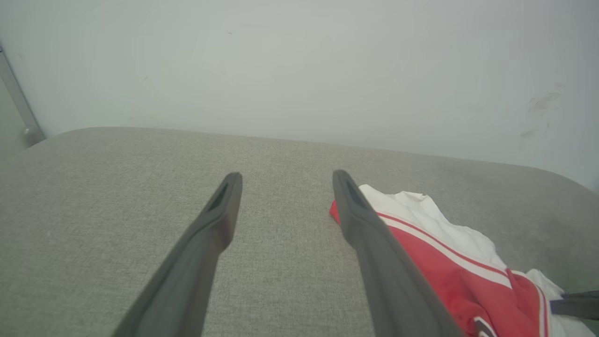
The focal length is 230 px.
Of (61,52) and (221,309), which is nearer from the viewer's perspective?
(221,309)

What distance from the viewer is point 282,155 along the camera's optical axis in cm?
38.1

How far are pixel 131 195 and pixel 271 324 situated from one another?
8.42 inches

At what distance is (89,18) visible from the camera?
47.1cm

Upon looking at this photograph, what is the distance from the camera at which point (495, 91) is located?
1.891 feet

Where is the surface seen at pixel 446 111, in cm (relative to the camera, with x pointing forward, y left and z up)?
(60.2, -40.1, 13.4)

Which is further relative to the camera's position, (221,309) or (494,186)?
(494,186)

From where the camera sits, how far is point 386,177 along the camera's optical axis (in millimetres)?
357

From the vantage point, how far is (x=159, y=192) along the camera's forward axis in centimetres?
27.1

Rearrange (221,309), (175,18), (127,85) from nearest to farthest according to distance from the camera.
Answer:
(221,309)
(175,18)
(127,85)

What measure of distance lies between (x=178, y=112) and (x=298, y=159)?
1.316 feet

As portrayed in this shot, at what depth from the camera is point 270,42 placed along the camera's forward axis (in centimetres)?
50.7

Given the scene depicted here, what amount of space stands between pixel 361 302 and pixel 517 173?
0.48 m

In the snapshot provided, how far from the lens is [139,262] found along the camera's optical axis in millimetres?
198

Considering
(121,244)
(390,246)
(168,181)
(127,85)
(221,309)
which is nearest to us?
(390,246)

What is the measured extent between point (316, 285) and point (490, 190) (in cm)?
35.0

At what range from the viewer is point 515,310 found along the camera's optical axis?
15.4 centimetres

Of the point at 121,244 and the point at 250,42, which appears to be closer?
the point at 121,244

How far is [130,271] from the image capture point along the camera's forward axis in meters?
0.19

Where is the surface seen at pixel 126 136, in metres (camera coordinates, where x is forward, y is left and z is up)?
(0.391, 0.299, 0.043)

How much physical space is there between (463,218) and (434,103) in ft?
1.31

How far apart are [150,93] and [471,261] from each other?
0.69 meters

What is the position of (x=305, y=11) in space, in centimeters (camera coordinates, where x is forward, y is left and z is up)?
(47.8, -1.7, 31.9)
